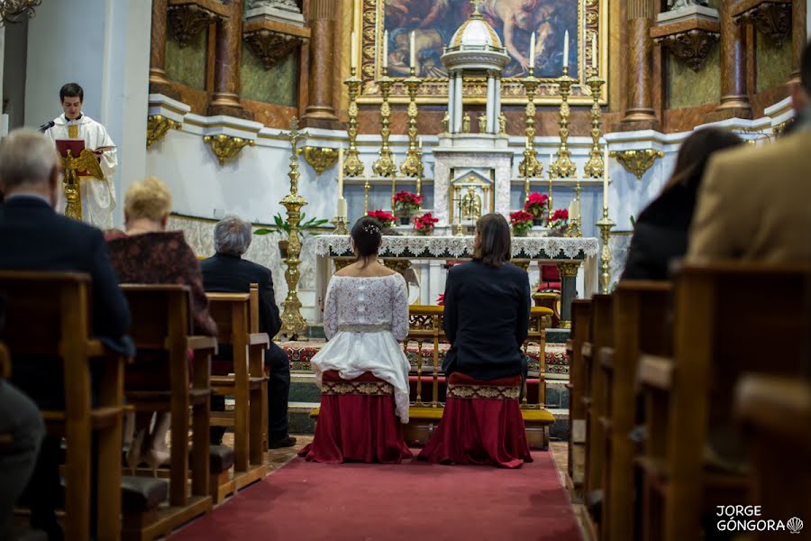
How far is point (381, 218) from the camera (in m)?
9.539
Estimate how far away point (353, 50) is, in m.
10.148
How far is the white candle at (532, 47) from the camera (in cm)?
1057.8
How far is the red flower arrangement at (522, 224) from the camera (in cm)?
943.8
